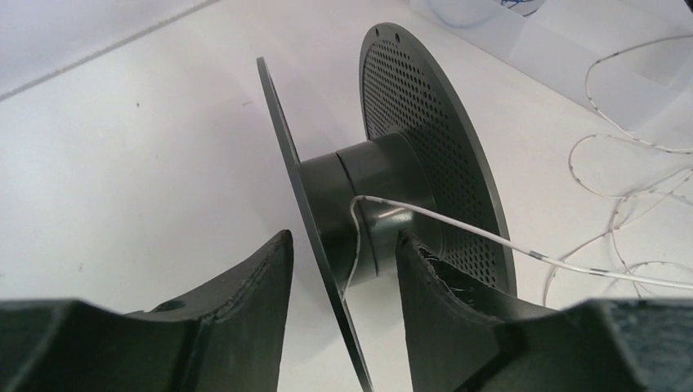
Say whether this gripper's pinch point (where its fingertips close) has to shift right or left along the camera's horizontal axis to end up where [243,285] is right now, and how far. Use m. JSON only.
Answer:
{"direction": "left", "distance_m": 0.025}

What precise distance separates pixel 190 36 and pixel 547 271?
0.47 m

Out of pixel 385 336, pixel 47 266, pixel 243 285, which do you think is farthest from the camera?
pixel 47 266

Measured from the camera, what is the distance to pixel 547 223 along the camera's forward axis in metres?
0.31

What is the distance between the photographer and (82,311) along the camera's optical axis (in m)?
0.04

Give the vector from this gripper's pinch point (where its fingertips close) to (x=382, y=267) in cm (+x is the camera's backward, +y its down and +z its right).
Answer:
(-3.7, 2.0, 1.9)

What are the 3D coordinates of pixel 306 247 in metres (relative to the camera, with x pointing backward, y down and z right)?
(-0.314, 0.045, -0.038)

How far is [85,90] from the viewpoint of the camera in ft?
1.33

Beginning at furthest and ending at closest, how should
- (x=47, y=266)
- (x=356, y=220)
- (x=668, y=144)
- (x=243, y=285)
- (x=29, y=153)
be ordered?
(x=29, y=153), (x=668, y=144), (x=47, y=266), (x=356, y=220), (x=243, y=285)

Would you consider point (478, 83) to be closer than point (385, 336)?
No

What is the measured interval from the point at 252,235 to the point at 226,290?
9.53 inches

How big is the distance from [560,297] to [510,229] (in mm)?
66

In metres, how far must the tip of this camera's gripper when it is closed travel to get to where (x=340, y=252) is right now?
0.03

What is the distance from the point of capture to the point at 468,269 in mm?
165

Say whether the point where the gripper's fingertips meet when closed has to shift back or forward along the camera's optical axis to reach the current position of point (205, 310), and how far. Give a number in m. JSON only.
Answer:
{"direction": "back", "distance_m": 0.080}

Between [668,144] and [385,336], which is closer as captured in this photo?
[385,336]

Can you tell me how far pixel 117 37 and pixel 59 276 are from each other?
0.30 m

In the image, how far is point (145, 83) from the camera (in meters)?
0.40

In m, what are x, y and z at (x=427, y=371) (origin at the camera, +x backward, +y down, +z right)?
(-0.093, 0.047, 0.021)

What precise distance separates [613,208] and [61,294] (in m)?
0.50

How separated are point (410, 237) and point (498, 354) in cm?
8.5

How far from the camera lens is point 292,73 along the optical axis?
399mm

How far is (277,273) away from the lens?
114 millimetres

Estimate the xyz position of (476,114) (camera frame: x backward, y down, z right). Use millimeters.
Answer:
(-363, -86, 133)

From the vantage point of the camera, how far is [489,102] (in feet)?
1.21

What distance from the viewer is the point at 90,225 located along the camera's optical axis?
0.33 m

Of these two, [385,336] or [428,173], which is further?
[385,336]
